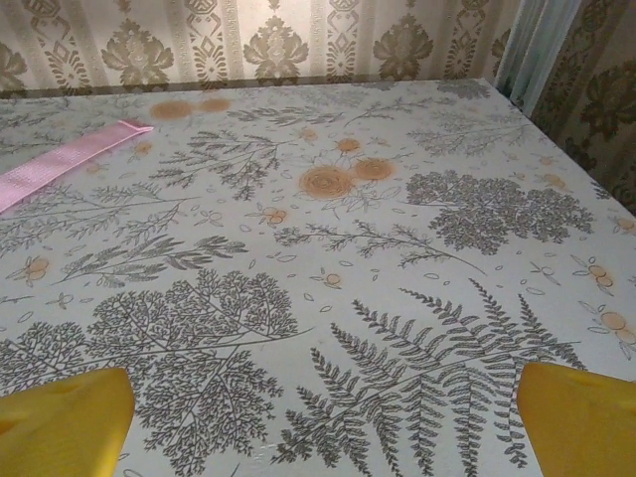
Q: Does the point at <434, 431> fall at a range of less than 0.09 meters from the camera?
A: No
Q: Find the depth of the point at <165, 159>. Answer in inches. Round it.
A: 12 inches
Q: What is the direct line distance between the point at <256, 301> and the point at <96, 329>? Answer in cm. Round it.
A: 8 centimeters
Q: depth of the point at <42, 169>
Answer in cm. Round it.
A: 29 centimeters
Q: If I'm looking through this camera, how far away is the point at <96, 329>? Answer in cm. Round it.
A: 20 centimeters
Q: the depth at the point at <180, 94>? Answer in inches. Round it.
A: 15 inches
